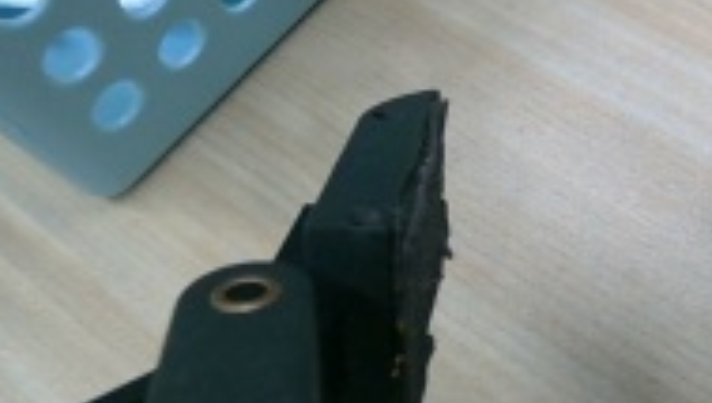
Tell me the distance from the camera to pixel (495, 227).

14.8 centimeters

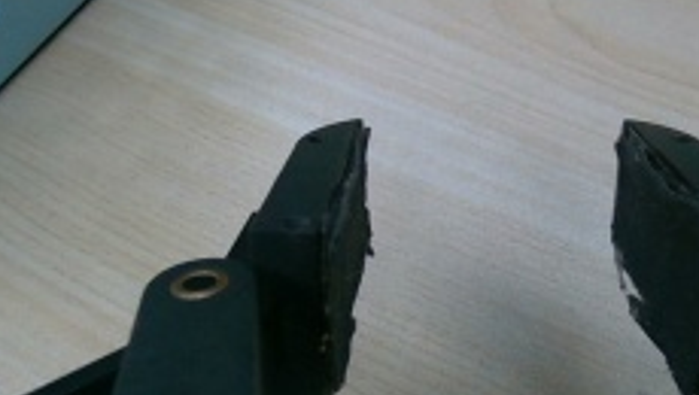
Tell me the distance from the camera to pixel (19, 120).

17.2 centimeters

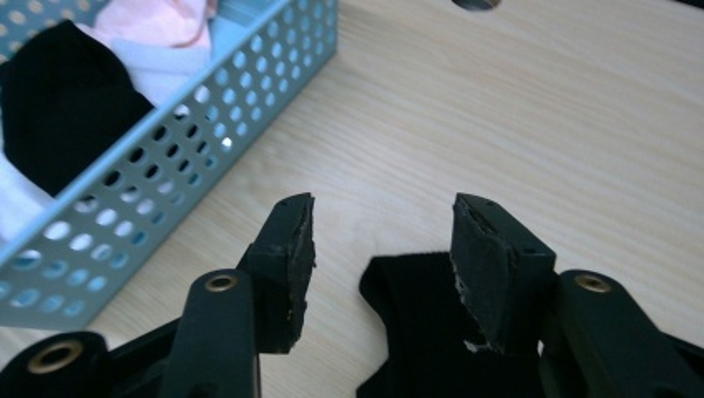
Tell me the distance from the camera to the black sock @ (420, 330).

19.5 centimeters

